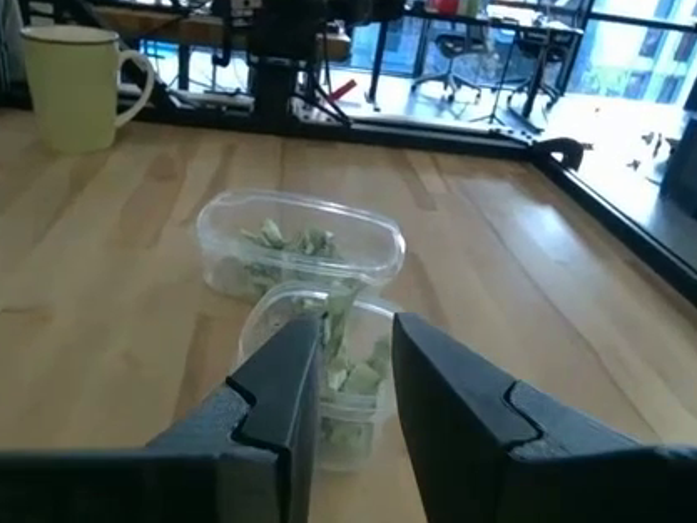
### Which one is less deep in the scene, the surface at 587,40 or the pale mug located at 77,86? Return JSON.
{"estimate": "pale mug located at 77,86"}

